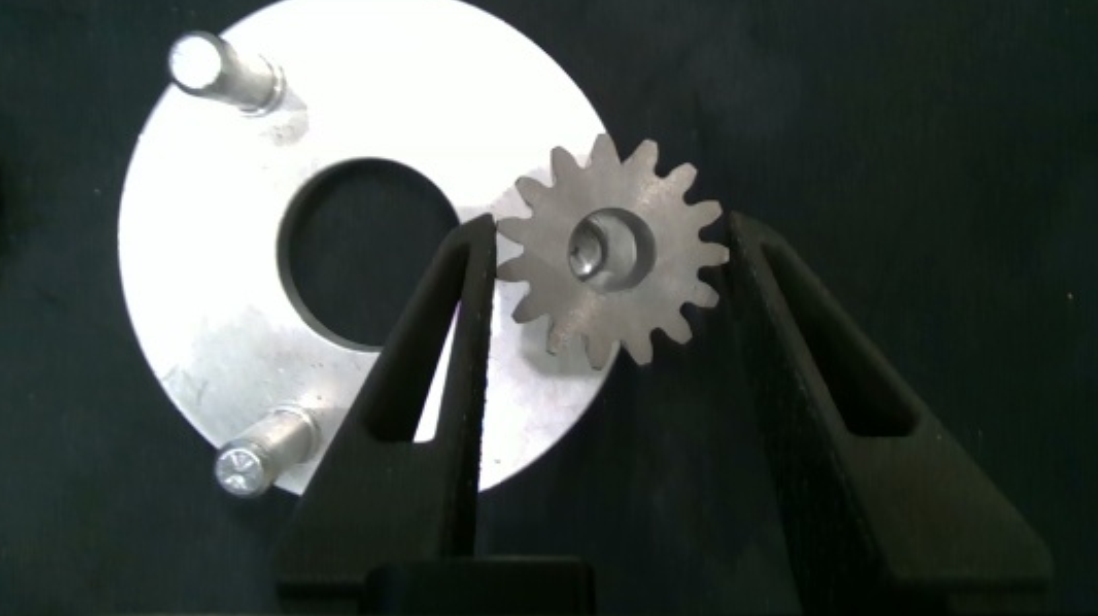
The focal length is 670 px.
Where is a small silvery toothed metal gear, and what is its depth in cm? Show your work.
Location: (612, 258)
Opposite edges: (602, 134), (621, 344)
Size in pixels = √((621 − 602)² + (344 − 134)²) = 211 px
Physical size ≈ 3.8 cm
Depth = focal length × physical size ÷ size in pixels = 670 × 3.8 ÷ 211 = 12.1 cm
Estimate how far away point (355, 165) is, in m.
0.182
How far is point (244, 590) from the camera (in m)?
0.195
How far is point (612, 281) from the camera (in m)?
0.127
